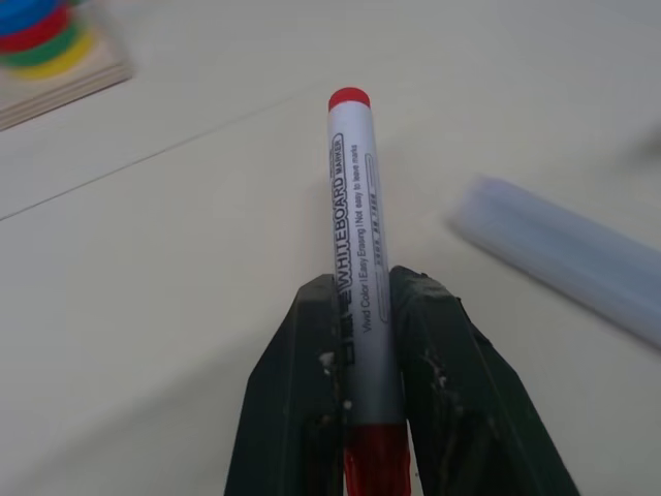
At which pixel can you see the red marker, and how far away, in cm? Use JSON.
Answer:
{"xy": [356, 248], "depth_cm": 9.7}

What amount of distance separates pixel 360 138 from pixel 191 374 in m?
0.103

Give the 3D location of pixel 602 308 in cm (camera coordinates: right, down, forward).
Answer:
(9.4, 2.0, 14.0)

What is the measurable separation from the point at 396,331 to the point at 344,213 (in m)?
0.033

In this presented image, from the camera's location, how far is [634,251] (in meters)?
0.150

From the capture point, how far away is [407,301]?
80 mm

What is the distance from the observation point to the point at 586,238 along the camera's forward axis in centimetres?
15.5

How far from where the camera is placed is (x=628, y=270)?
146 millimetres

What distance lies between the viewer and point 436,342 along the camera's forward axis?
0.220ft

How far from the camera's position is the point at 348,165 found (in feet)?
0.367

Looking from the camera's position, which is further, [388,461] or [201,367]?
[201,367]

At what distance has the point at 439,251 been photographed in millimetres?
161

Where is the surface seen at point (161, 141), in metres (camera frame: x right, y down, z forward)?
(-0.092, -0.060, 0.224)

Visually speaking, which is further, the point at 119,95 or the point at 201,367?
the point at 119,95

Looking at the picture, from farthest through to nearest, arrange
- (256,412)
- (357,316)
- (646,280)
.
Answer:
(646,280), (357,316), (256,412)

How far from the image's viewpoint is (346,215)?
103 mm

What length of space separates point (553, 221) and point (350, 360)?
11.9cm
